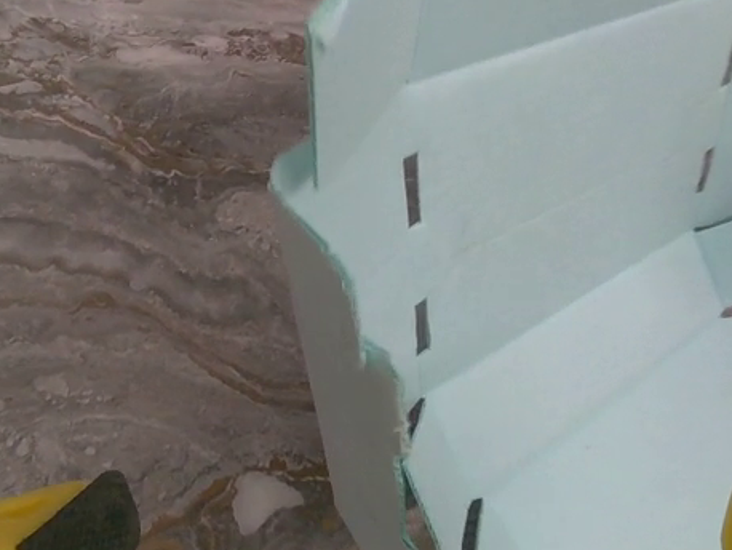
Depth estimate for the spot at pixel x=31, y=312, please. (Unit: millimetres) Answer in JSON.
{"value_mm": 219}
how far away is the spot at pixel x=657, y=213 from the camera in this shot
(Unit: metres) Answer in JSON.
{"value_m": 0.238}
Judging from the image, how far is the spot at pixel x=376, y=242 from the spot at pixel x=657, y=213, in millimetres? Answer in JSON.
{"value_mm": 144}
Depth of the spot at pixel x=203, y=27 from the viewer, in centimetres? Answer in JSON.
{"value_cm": 33.5}
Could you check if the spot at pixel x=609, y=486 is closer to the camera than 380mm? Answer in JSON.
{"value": true}
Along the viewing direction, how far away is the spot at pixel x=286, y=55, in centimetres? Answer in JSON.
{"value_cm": 34.0}
